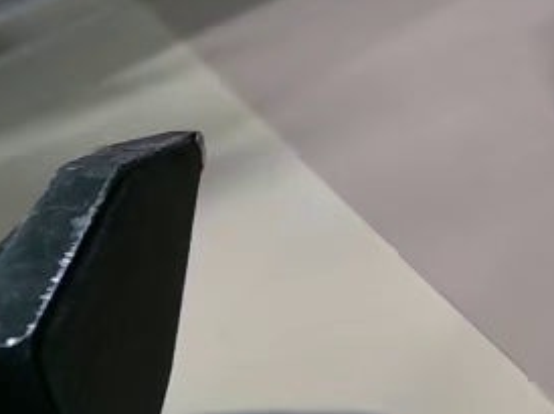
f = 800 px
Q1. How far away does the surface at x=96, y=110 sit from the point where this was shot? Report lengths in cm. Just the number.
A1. 42.2

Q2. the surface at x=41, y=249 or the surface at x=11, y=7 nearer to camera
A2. surface at x=41, y=249

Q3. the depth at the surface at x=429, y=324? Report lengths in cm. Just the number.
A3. 31.7

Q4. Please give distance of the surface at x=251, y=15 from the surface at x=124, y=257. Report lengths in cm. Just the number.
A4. 41.7

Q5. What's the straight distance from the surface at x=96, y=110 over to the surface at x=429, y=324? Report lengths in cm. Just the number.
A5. 20.8

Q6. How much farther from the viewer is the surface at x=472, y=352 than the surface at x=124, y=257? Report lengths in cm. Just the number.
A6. 23.1

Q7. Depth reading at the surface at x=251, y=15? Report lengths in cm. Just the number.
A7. 47.5

